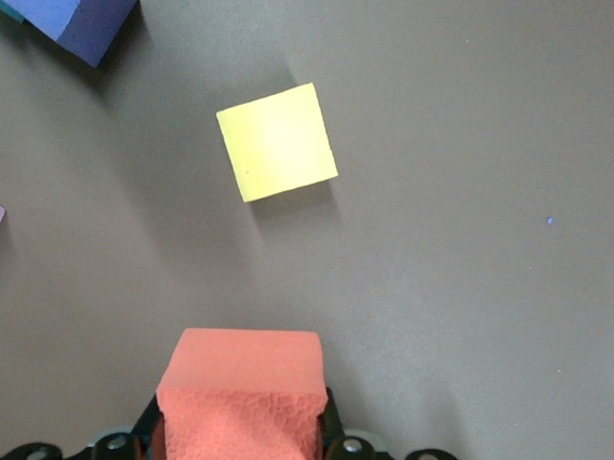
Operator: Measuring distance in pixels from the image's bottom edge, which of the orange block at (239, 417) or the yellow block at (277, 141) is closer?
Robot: the orange block
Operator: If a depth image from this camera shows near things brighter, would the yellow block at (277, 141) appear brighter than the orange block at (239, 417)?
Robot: no
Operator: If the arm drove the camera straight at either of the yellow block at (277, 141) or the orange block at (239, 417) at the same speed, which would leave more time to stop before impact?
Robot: the yellow block
